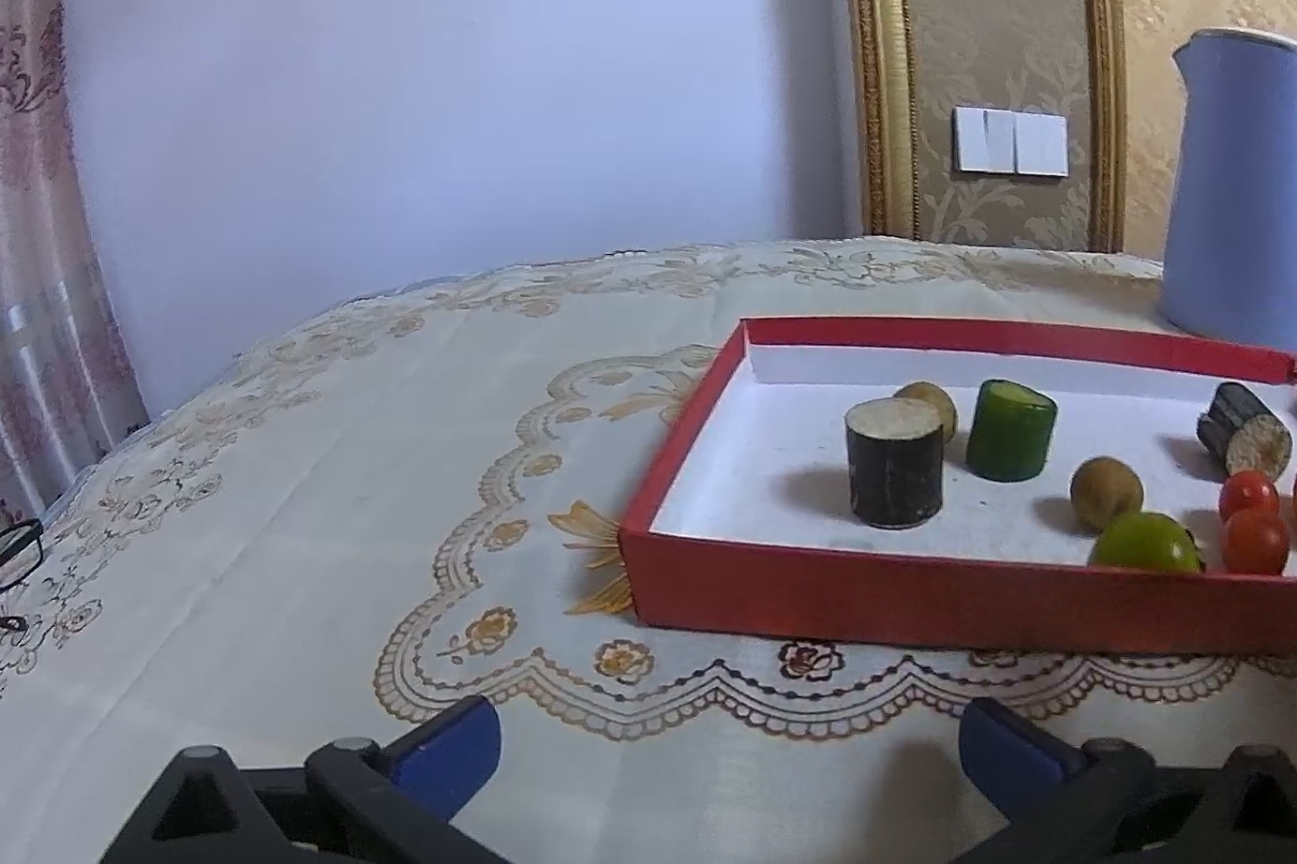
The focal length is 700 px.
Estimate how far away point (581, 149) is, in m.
0.822
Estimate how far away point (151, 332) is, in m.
0.831
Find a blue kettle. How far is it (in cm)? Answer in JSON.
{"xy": [1262, 267], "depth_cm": 33.5}
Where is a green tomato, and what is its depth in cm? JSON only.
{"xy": [1142, 538], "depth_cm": 16.9}
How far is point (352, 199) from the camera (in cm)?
80.2
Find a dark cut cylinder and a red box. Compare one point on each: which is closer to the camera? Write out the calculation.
Dark cut cylinder: at (892, 437), depth ~ 21.5 cm
Red box: at (726, 585), depth ~ 18.9 cm
Depths: 18.9 < 21.5
Answer: red box
